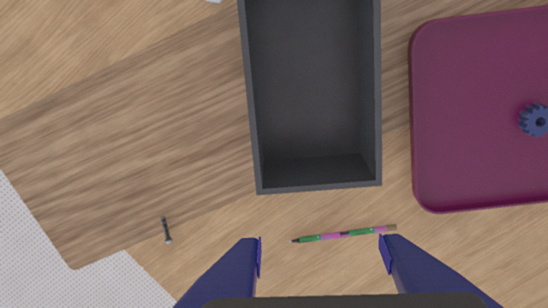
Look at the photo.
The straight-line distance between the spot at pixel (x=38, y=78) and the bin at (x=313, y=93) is 12.0 inches.
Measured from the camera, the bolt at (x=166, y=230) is 22.9 inches away.
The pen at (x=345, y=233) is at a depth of 23.0 inches.
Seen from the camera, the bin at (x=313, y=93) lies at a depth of 21.0 inches.
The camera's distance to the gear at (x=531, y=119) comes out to 20.8 inches.
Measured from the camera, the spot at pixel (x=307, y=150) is 21.8 inches away.
